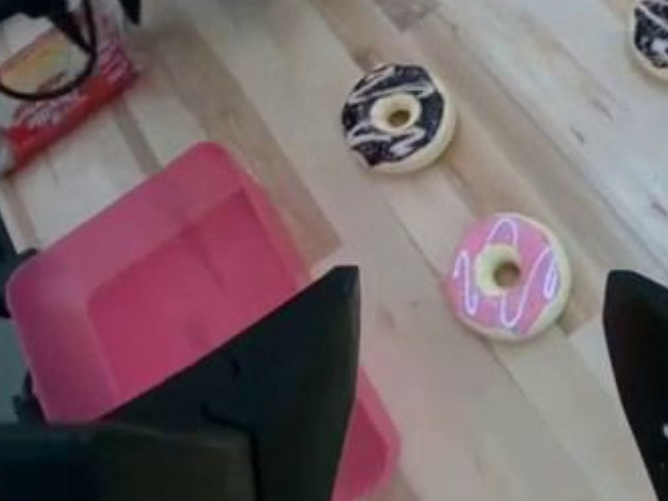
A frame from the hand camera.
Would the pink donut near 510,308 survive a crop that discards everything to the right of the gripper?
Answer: no
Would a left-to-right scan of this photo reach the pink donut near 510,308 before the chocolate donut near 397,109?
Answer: no
